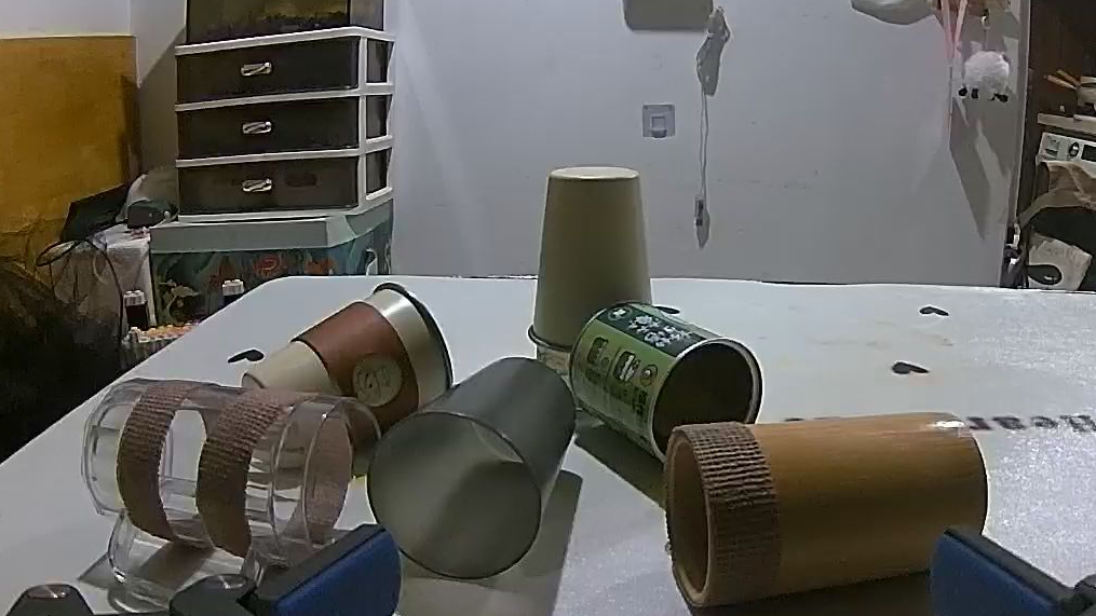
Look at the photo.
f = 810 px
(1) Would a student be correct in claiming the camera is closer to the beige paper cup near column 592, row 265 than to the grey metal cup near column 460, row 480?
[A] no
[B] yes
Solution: [A]
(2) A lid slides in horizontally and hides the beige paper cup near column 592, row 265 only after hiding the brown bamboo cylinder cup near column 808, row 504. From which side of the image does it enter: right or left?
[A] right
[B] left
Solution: [A]
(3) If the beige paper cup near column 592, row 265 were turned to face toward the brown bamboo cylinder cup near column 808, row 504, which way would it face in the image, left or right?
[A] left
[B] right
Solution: [B]
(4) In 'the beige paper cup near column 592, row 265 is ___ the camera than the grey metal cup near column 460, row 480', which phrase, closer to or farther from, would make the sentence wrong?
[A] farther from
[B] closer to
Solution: [B]
